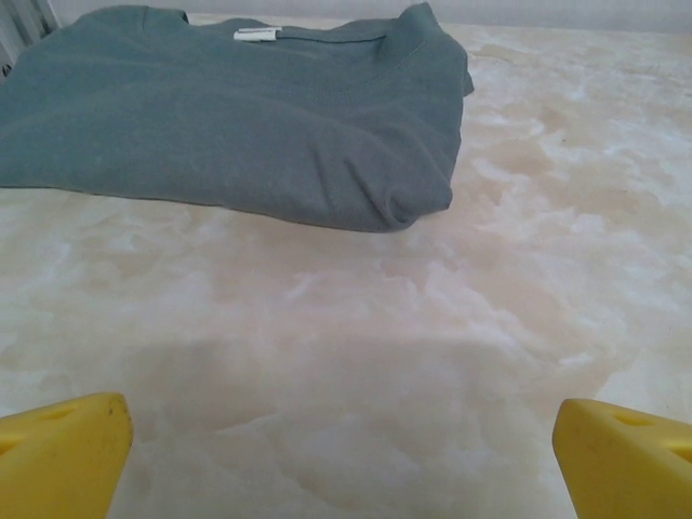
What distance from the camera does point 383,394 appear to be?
15.9 cm

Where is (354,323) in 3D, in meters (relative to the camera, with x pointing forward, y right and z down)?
(0.179, 0.006, 0.025)

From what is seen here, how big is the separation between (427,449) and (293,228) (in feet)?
0.388

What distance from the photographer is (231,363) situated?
0.544 feet

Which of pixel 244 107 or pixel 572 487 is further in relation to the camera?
pixel 244 107

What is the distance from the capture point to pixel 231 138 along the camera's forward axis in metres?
0.199

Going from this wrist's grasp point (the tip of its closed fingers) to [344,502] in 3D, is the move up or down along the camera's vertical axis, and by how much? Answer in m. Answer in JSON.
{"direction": "down", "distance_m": 0.043}

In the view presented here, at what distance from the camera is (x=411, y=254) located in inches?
8.04

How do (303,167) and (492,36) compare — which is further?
(492,36)

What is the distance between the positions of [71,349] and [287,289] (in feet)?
0.293

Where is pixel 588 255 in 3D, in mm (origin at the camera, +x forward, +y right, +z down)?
(206, 122, -4)

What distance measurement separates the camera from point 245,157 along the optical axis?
19.7 centimetres

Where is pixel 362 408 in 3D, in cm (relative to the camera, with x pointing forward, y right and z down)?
(15.6, 0.9, 5.3)

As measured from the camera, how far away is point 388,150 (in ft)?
0.625

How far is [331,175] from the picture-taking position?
0.191m

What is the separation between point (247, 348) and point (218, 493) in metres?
0.053

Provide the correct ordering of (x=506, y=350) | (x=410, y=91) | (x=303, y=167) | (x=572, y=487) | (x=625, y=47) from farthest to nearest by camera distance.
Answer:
(x=625, y=47) > (x=410, y=91) > (x=303, y=167) > (x=506, y=350) > (x=572, y=487)

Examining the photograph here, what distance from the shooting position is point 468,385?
162 mm

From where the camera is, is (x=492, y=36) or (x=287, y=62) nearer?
(x=287, y=62)

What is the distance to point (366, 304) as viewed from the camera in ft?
0.608

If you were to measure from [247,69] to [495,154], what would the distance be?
0.153 meters

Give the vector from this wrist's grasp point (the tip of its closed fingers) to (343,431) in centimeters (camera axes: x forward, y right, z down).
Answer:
(5.6, 0.1, 2.5)

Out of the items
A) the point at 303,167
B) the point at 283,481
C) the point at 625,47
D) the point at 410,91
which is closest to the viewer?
the point at 283,481

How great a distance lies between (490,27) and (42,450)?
1.429ft

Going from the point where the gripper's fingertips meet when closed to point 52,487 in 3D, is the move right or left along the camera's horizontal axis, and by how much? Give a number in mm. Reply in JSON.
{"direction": "left", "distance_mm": 49}

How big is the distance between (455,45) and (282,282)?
162mm

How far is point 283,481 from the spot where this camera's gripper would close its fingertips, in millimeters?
62
